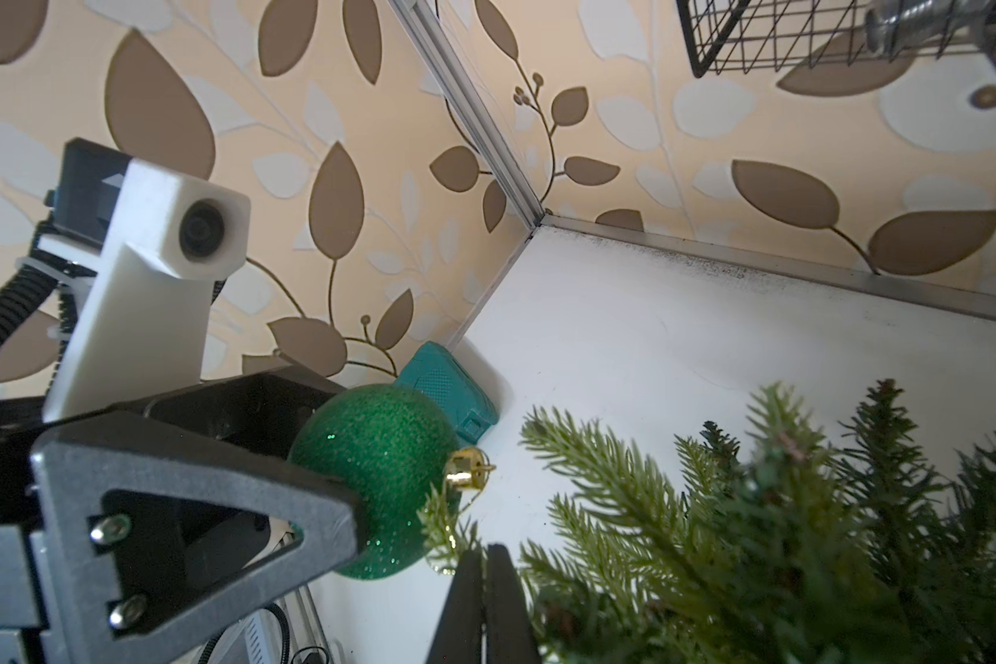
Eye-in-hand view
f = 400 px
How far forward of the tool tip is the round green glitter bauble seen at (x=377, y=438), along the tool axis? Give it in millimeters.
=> 28 mm
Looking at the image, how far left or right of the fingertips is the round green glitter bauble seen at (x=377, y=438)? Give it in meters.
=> Left: 0.029 m
